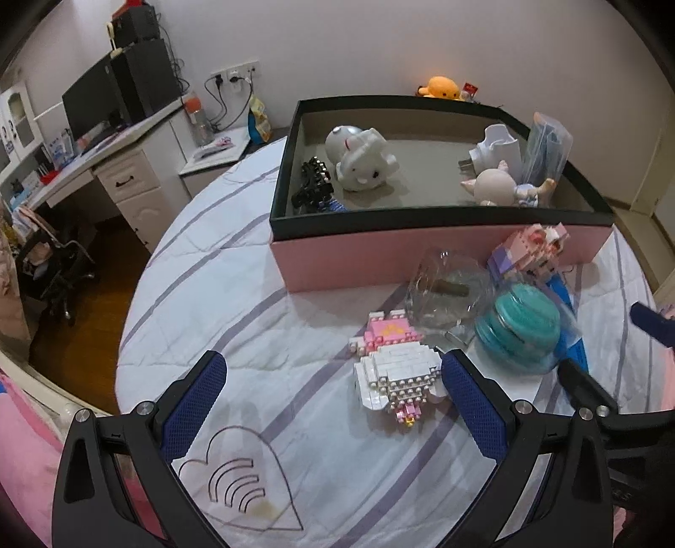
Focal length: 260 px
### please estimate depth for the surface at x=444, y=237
Roughly 129 millimetres from the viewpoint.

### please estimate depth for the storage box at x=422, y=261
Roughly 139 millimetres from the viewpoint.

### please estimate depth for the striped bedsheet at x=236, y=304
Roughly 159 millimetres from the viewpoint.

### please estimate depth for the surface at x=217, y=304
Roughly 160 millimetres from the viewpoint.

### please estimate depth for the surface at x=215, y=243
Roughly 196 millimetres from the viewpoint.

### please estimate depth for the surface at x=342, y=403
Roughly 119 millimetres from the viewpoint.

